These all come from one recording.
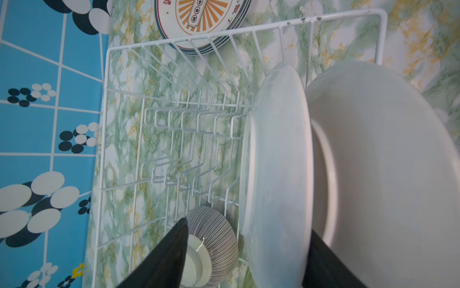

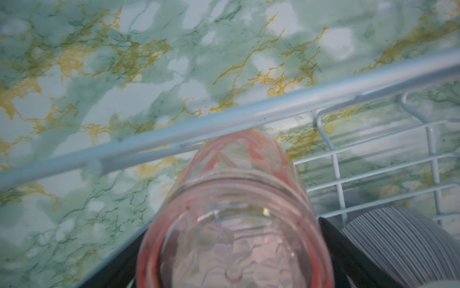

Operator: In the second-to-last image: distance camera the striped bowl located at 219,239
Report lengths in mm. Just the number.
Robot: 231
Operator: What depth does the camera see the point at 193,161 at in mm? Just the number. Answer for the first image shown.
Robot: 320
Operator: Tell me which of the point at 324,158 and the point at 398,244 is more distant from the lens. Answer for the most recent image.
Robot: point at 324,158
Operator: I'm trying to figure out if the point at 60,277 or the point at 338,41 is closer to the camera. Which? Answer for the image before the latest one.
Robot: point at 338,41
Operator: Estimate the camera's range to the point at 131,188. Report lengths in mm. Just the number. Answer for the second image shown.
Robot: 169
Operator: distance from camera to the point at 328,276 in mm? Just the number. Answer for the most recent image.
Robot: 66
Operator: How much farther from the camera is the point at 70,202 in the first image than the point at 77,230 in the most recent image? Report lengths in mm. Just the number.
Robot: 276
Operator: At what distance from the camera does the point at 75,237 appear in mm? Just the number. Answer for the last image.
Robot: 175
